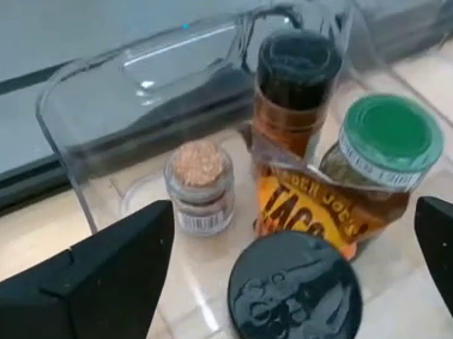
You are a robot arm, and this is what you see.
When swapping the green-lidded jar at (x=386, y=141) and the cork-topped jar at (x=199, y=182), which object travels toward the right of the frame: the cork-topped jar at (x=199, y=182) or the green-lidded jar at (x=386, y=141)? the cork-topped jar
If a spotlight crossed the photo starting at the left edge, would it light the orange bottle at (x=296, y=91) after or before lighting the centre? after
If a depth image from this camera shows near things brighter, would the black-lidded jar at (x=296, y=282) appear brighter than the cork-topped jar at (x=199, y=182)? yes
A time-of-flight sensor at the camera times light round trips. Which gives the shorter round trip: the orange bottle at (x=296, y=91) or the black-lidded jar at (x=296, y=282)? the black-lidded jar
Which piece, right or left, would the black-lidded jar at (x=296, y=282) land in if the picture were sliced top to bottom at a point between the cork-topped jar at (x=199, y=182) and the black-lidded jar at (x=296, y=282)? right
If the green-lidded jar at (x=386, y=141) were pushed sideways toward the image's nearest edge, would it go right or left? right
